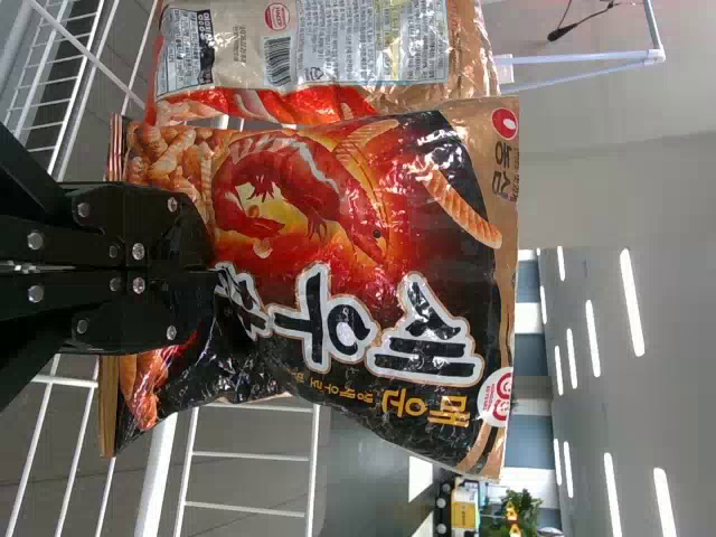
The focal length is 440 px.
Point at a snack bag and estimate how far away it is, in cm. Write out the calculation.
Location: (297, 62)
Edge pixels: (156, 62), (492, 62)
Apparent span = 492 - 156 = 336 px
Physical span ≈ 19.4 cm
Depth = focal length · physical span / apparent span = 440 · 19.4 / 336 = 25.4 cm
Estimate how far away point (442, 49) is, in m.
0.249
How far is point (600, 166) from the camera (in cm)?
133.3
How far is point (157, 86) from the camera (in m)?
0.246
